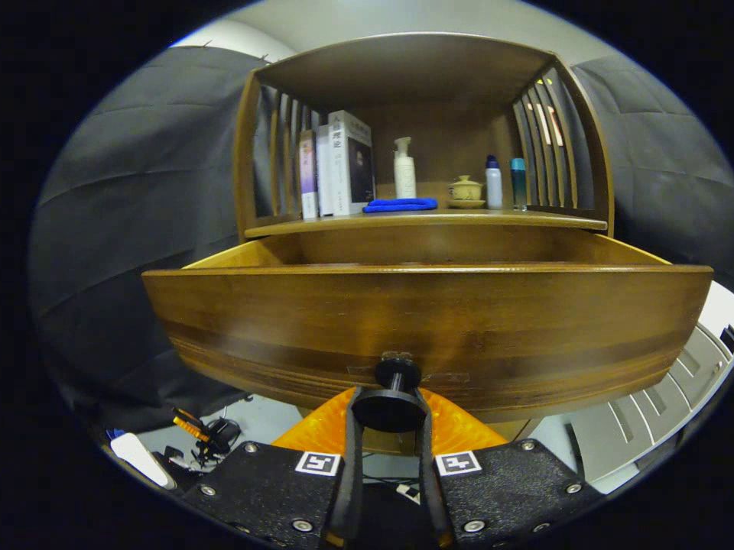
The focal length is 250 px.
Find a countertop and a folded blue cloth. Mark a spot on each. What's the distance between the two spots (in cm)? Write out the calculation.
Countertop: at (427, 220), depth ≈ 28.4 cm
Folded blue cloth: at (400, 204), depth ≈ 46.8 cm
Difference across the image ≈ 9.7 cm
Depth difference = 46.8 − 28.4 = 18.4 cm
Straight-line distance = √(difference across the image² + depth difference²) = √(9.7² + 18.4²) = 20.8 cm
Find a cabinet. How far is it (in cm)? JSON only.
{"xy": [419, 114], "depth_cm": 50.7}
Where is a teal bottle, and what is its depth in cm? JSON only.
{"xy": [518, 184], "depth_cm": 46.2}
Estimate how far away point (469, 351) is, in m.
0.124
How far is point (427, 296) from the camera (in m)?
0.114
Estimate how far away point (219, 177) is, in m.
0.706
